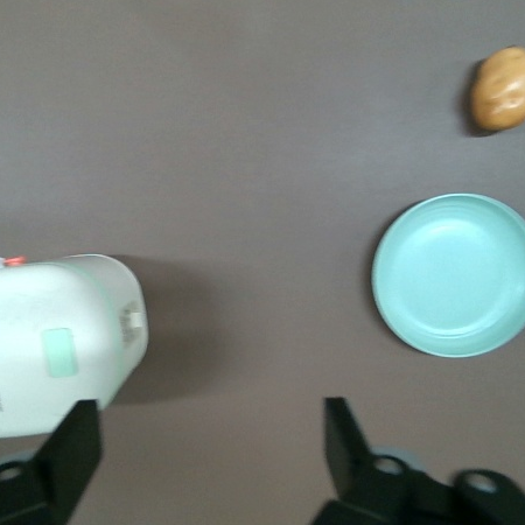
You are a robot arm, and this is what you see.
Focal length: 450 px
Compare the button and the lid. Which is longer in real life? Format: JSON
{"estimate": "lid"}
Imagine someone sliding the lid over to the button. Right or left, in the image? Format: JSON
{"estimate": "left"}
